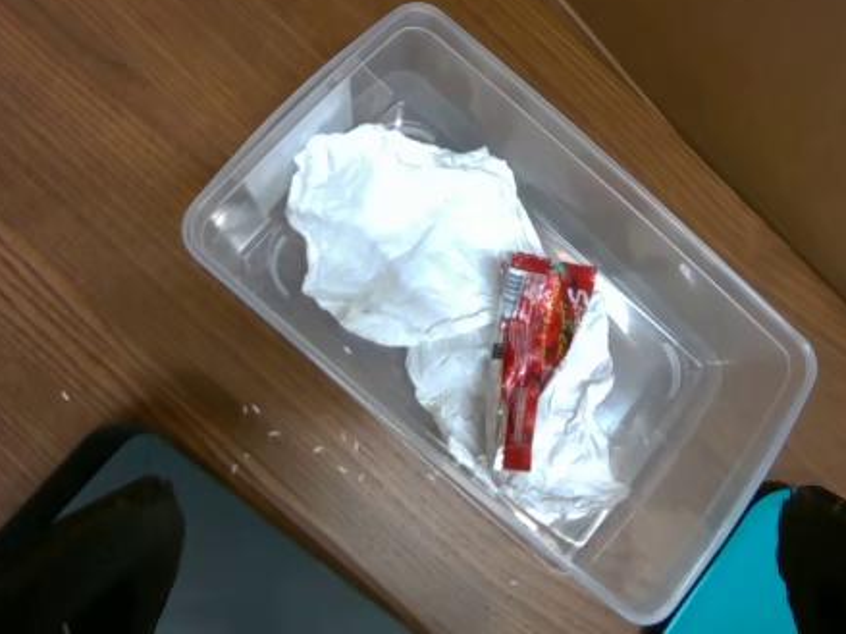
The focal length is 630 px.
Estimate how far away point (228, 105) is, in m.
0.416
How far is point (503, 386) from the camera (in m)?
0.383
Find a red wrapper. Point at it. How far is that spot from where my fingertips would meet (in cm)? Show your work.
Where the fingertips would meet: at (477, 510), depth ≈ 9.5 cm
Red wrapper: at (548, 288), depth ≈ 40.1 cm
Ahead = object depth - fingertip depth = 40.1 - 9.5 = 30.6 cm
Right of the fingertips ≈ 4.2 cm
Down from the fingertips ≈ -3.4 cm
Straight-line distance = sqrt(ahead^2 + right^2 + down^2) = sqrt(30.6^2 + 4.2^2 + (-3.4)^2) = 31.1 cm
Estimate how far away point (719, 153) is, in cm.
48.4
